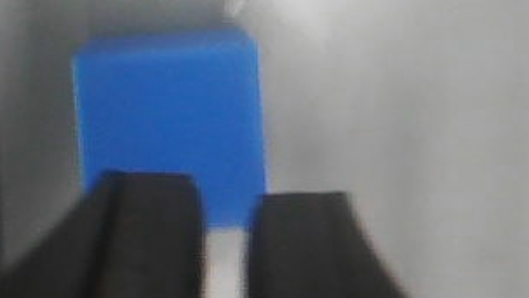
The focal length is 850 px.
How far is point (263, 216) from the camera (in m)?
0.100
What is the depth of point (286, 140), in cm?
19.5
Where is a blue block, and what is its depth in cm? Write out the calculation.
Pixel: (167, 103)
Opposite edges: (78, 140), (262, 125)
Apparent size = sqrt((262 - 78)^2 + (140 - 125)^2) = 185 px
True size ≈ 3.4 cm
Distance = focal length * true size / apparent size = 850 * 3.4 / 185 = 15.6 cm
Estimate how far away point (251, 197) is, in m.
0.158
